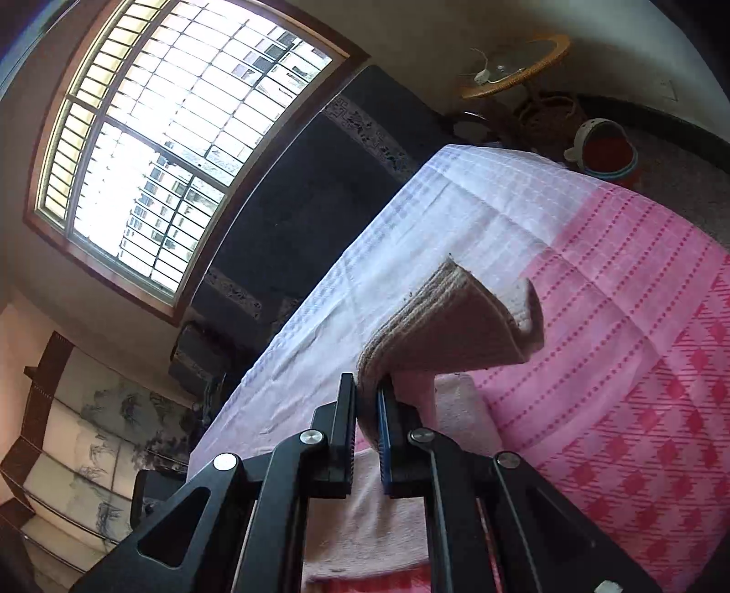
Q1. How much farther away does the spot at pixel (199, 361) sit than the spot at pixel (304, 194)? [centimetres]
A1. 53.1

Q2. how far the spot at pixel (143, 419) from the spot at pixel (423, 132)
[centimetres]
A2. 269.3

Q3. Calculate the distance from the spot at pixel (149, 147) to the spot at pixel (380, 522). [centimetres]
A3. 202.8

